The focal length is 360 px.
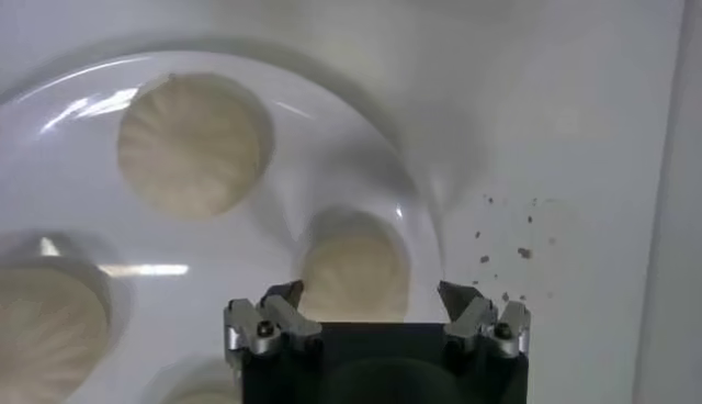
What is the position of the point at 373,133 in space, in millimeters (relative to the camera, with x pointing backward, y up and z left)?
(-245, 49, -12)

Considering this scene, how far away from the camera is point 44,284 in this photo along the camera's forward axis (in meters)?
0.19

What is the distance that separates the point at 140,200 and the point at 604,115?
1.261 ft

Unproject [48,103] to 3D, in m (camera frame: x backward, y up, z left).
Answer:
(-0.196, 0.056, 0.166)

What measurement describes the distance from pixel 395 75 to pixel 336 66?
0.05 meters

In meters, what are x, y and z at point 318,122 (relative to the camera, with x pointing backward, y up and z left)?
(-0.241, 0.055, 0.024)

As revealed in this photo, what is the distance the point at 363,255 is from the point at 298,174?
0.07m

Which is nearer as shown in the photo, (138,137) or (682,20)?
(138,137)

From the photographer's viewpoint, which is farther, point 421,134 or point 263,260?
point 421,134

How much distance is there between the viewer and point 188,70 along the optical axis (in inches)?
8.44

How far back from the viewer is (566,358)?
12.72 inches

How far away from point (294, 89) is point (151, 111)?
0.08 m

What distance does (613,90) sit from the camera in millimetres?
331

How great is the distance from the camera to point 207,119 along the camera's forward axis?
20.8 centimetres

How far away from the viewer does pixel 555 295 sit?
319mm

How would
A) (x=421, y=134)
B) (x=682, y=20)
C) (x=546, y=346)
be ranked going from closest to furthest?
(x=421, y=134), (x=546, y=346), (x=682, y=20)

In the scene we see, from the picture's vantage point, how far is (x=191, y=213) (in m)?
0.22

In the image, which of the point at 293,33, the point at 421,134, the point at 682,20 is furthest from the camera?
the point at 682,20

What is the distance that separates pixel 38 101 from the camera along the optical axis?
19.3 centimetres

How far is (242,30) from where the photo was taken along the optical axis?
0.815ft

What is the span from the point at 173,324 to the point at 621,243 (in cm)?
38.2

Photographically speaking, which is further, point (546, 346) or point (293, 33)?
point (546, 346)

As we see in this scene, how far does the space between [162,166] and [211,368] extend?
13.6 centimetres
